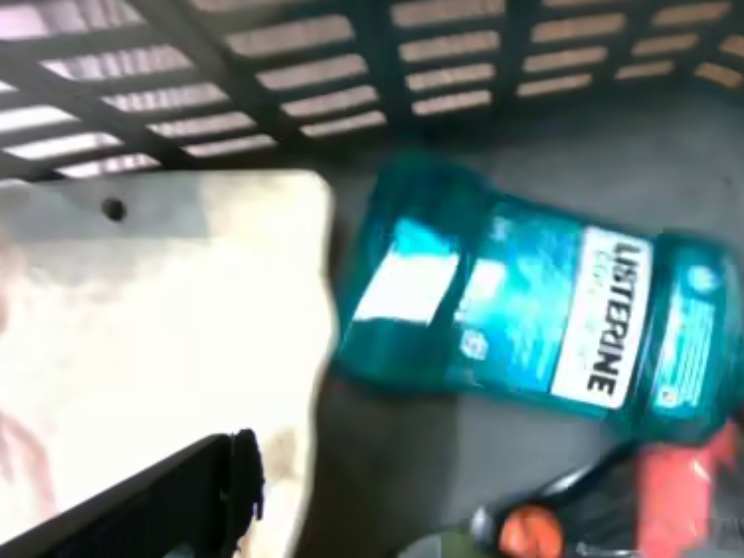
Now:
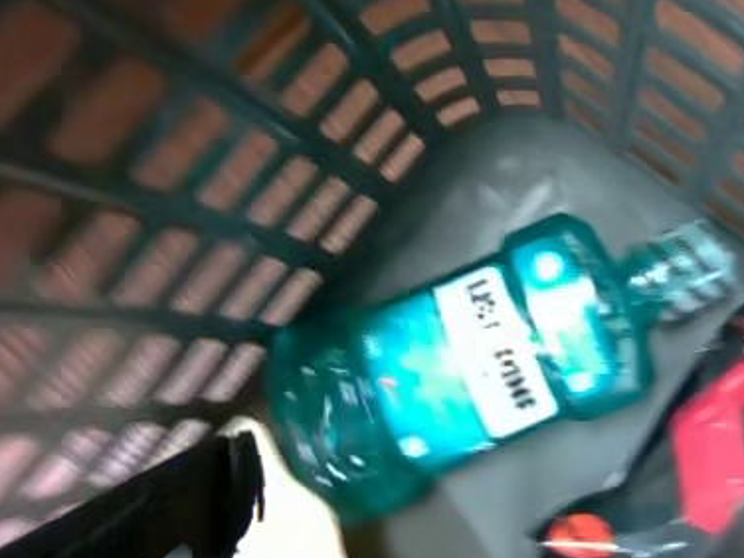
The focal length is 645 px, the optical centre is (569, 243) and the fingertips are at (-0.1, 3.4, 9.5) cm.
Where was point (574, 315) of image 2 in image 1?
[702, 335]
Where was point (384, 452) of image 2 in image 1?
[437, 327]
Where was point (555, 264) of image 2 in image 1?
[707, 281]
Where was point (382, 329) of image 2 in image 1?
[522, 224]
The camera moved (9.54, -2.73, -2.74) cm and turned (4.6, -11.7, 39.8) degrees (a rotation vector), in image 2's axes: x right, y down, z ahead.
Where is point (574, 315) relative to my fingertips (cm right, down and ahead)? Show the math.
Same point in image 1: (702, 335)
Lens distortion: small
Corrected for the turn = (702, 335) rotated by (-4.6, 11.7, -39.8) degrees = (888, 231)
Shift in x = 888 − 574 = 314 px
Pixels from centre = 888 − 569 = 319 px
Depth = (focal length × move right − pixels from centre × move ahead) / shift = (645 × 9.54 − 319 × (-2.74)) / 314 = (6153.3 − (-874.06)) / 314 = 7027.36 / 314 = 22.4 cm
Right of the camera = (x − centre x) × depth / focal length = (574 − 569) × 22.4 / 645 = 0.2 cm
Down from the camera = (y − centre y) × depth / focal length = (315 − 243) × 22.4 / 645 = 2.5 cm
Offset = (right, down, depth) − fingertips = (0.2, 2.5, 22.4) − (-0.1, 3.4, 9.5) = (0.3, -0.9, 12.9) cm
If I closed now, would that point be between the fingertips? no
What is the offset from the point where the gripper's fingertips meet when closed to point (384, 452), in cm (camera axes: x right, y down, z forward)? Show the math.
Same point in image 1: (437, 327)
Lens distortion: small
Corrected for the turn = (437, 327) rotated by (-4.6, 11.7, -39.8) degrees = (661, 397)
Shift in x = 661 − 384 = 277 px
Pixels from centre = 661 − 569 = 92 px
Depth = (focal length × move right − pixels from centre × move ahead) / shift = (645 × 9.54 − 92 × (-2.74)) / 277 = (6153.3 − (-252.08)) / 277 = 6405.38 / 277 = 23.1 cm
Right of the camera = (x − centre x) × depth / focal length = (384 − 569) × 23.1 / 645 = -6.6 cm
Down from the camera = (y − centre y) × depth / focal length = (452 − 243) × 23.1 / 645 = 7.5 cm
Offset = (right, down, depth) − fingertips = (-6.6, 7.5, 23.1) − (-0.1, 3.4, 9.5) = (-6.5, 4.1, 13.6) cm
If I closed now, would that point be between the fingertips? no
